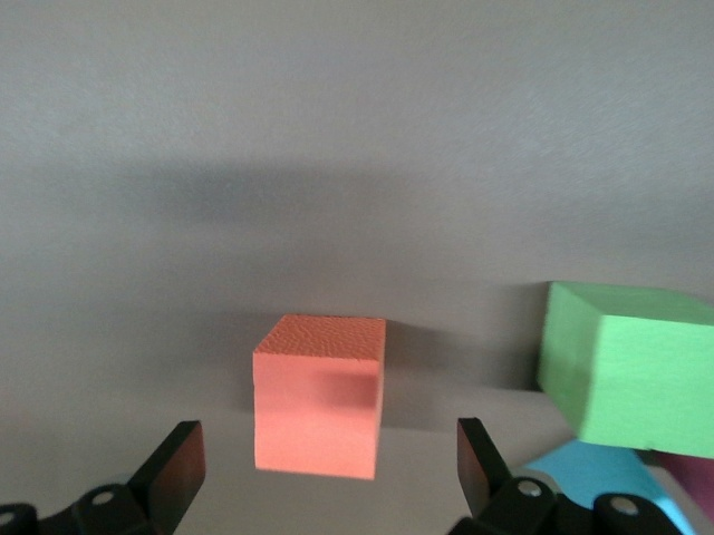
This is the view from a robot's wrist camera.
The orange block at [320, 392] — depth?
186 millimeters
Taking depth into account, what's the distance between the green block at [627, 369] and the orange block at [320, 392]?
129 millimeters
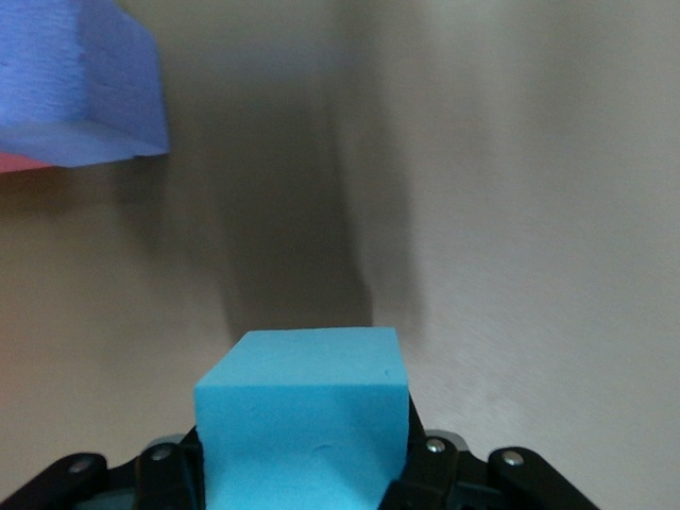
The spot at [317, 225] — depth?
204 millimeters
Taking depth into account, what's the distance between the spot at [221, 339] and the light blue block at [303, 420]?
113 millimeters
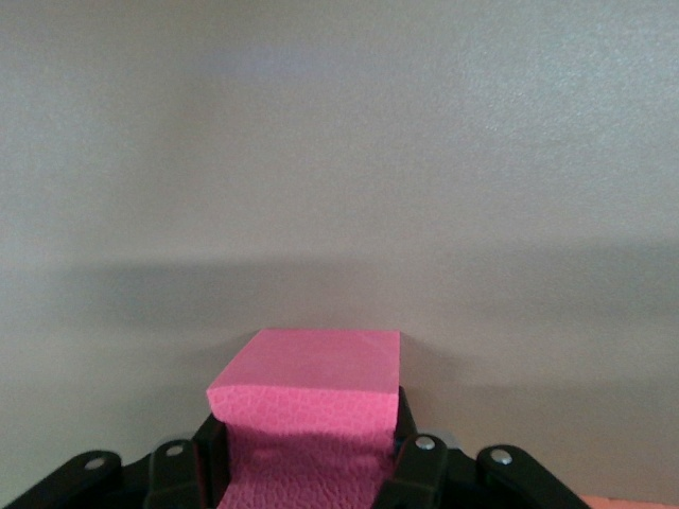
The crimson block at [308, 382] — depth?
126 millimeters
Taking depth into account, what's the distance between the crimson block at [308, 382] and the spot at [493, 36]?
140 millimeters
